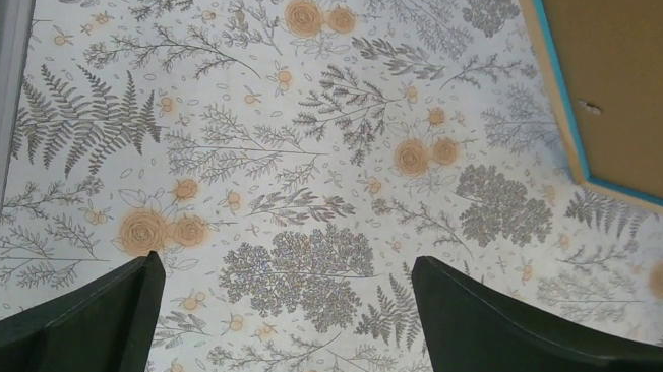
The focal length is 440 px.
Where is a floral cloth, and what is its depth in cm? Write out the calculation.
Pixel: (287, 129)
Edges: (5, 200), (610, 200)
Size in pixels = 610 - 5 = 605 px
Real size ≈ 64.6 cm
Distance = focal length * real size / size in pixels = 440 * 64.6 / 605 = 47.0 cm
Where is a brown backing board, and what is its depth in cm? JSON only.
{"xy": [613, 33], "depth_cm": 30.5}
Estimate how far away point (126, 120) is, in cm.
40.0
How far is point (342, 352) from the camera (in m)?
0.44
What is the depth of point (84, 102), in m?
0.39
